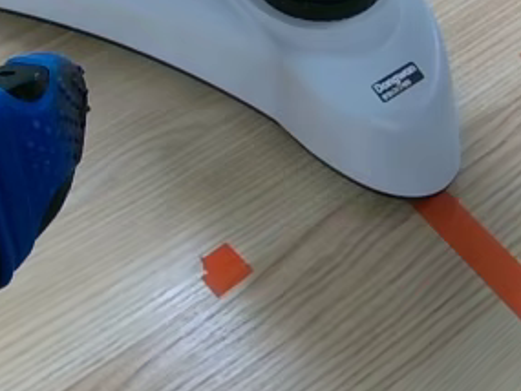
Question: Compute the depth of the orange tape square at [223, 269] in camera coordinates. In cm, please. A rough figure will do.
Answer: 33

